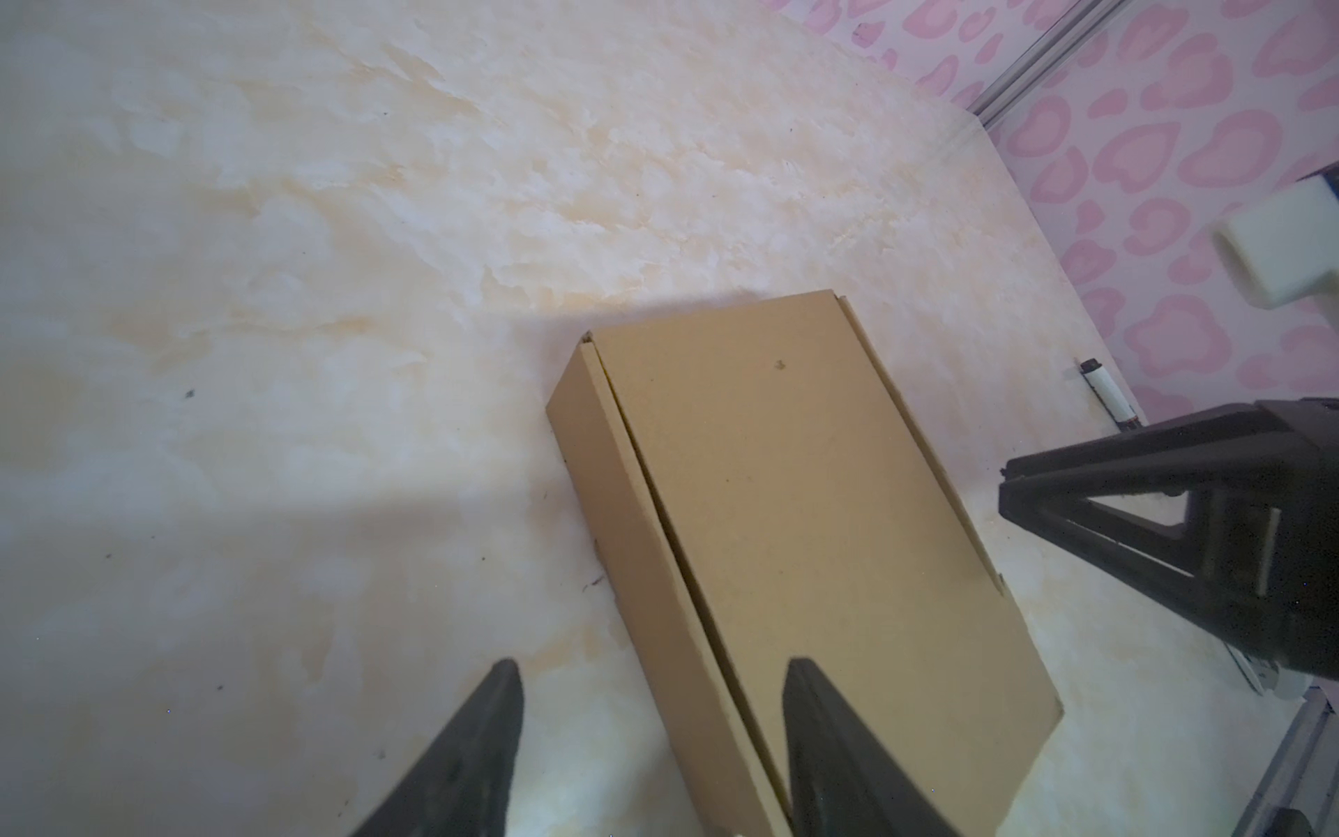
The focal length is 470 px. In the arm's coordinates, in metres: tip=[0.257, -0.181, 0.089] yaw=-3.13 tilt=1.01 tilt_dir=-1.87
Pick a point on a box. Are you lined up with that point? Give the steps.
Box: pixel (783, 536)
Spot straight below the gripper: (538, 685)
Offset right in the image: about 0.067 m
Offset up in the image: about 0.042 m
Image right, in the arm's axes = (cos(yaw), sin(yaw)) = (cos(-3.13), sin(-3.13)) = (-1.000, -0.012)
Image up, in the arm's axes = (-sin(yaw), cos(yaw)) = (0.012, -1.000)
Move = offset right * image right + offset up * image up = 0.067 * (-1.000, -0.012) + 0.042 * (0.012, -1.000) = (-0.066, -0.043) m
New position = tip + move = (0.257, -0.181) + (-0.066, -0.043) = (0.191, -0.224) m
Distance to move = sqrt((-0.066)^2 + (-0.043)^2) = 0.079 m
Lined up (within 0.02 m)? 0.079 >= 0.02, so no
